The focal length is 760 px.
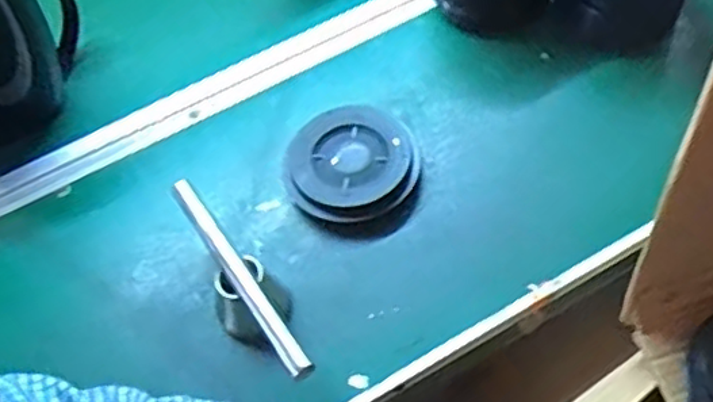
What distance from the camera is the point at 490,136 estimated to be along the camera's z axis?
71.9 cm

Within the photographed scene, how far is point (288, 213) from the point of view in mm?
696

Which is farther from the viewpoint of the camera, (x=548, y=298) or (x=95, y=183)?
(x=95, y=183)

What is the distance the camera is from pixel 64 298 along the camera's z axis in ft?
2.256

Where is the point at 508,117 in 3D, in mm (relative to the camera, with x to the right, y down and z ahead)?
(147, -81, 727)

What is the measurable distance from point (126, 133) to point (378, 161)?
253mm

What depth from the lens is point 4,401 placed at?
0.378 m

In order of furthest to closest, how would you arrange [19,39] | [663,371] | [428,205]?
1. [19,39]
2. [428,205]
3. [663,371]

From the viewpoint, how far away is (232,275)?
0.603m

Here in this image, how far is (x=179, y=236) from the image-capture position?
0.688 metres

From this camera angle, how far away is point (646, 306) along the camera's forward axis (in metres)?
0.604

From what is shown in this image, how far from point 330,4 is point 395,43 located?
0.334 ft

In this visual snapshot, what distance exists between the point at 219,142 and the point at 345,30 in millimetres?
180

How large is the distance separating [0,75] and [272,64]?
0.258 m

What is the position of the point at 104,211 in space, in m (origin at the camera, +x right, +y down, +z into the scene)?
(-0.234, 0.011, 0.726)

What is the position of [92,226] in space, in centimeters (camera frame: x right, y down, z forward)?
(-24.4, 2.4, 72.1)

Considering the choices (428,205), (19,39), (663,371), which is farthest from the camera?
(19,39)

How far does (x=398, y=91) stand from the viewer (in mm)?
742

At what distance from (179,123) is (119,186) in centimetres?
8.8

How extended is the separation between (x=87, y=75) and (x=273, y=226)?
1.181 feet

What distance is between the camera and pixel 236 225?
70.4 cm

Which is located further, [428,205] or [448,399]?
[448,399]

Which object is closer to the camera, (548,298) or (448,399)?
(548,298)
